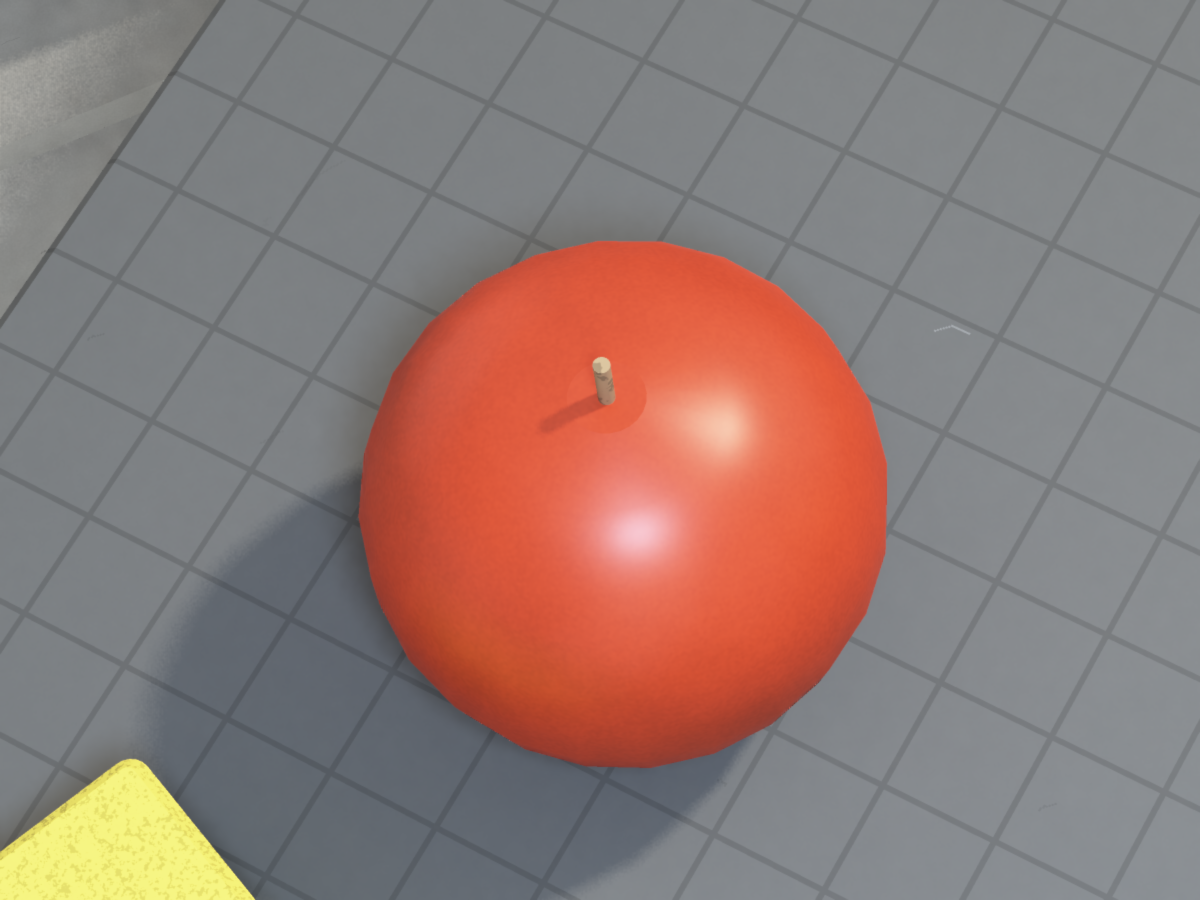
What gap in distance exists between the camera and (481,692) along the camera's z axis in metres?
0.552

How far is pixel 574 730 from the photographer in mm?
549

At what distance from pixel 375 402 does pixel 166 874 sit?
10.1 centimetres

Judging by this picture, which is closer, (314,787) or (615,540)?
(615,540)

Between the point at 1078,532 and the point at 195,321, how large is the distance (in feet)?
0.489

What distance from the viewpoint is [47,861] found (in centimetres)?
55.5

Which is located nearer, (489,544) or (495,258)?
(489,544)

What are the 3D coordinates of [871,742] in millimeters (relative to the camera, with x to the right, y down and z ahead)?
(42, 45, 590)

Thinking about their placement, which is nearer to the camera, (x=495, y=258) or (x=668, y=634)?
(x=668, y=634)

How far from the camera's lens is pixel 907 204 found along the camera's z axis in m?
0.630

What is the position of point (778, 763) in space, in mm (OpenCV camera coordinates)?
(28, 48, 590)

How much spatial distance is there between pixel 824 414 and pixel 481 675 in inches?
2.43

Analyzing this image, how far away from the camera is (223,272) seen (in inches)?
24.96

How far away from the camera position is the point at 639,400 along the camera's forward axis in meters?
0.537

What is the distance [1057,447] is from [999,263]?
34 millimetres

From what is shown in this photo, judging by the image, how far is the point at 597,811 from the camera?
0.589 metres

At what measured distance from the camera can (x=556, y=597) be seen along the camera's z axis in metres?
0.536

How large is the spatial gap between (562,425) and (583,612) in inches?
1.04

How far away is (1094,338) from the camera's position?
61.7 cm

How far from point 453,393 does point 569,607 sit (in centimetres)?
3.6

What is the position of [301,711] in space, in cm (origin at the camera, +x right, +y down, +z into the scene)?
(-4.7, 4.1, 60.0)
